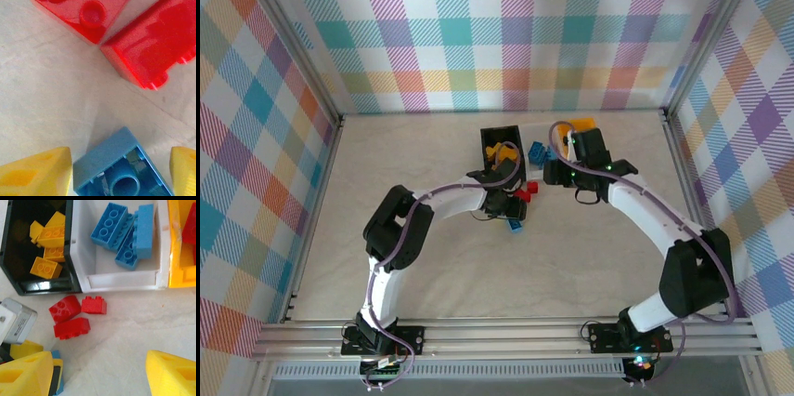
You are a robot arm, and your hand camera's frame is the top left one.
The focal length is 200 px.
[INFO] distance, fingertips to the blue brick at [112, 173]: 1.2cm
